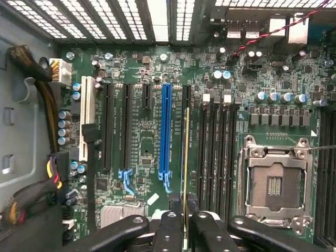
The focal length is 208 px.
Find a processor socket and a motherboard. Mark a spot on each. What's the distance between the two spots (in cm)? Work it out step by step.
Processor socket: pixel (272, 183), depth ~ 21.4 cm
Motherboard: pixel (142, 136), depth ~ 22.0 cm
Offset in the image plane ~ 14.5 cm
Depth offset = 22.0 - 21.4 = 0.6 cm
Straight-line distance = sqrt(offset in the image plane**2 + depth offset**2) = sqrt(14.5**2 + 0.6**2) = 14.5 cm
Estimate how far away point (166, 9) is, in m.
0.151
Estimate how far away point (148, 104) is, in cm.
20.8
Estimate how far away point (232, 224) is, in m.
0.098
